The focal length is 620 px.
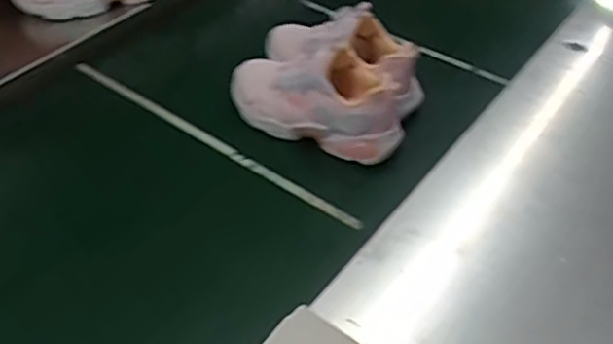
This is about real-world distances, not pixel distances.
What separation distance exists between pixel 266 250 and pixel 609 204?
13.63 inches

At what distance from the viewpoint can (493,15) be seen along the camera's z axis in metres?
1.15

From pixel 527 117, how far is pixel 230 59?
55.2cm

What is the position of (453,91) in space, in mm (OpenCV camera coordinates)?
(190, -104, 795)

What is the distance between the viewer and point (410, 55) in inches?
26.80

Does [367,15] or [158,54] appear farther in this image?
[158,54]

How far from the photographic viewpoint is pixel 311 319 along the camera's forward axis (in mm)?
459

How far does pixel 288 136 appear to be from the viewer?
711 mm

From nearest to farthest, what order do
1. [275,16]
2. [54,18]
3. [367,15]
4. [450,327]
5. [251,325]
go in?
[450,327] → [251,325] → [367,15] → [54,18] → [275,16]

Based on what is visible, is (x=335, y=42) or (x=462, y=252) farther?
(x=335, y=42)

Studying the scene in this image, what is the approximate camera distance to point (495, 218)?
1.957 feet

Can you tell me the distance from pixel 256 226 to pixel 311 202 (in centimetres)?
6.6

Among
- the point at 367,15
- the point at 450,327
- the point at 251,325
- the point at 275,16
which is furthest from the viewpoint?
the point at 275,16

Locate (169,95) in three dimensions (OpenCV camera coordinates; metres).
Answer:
(-0.246, -0.138, 1.113)

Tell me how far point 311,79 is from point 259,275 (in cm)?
21.5

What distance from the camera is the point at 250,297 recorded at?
2.083 ft

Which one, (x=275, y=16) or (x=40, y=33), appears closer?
(x=40, y=33)

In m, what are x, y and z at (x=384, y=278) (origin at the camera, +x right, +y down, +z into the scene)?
(0.069, 0.093, 0.541)

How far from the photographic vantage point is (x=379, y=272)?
0.55 meters

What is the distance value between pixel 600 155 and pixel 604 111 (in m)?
0.09

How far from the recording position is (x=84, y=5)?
85.1cm

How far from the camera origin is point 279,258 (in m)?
0.64

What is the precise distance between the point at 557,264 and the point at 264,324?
0.940 feet
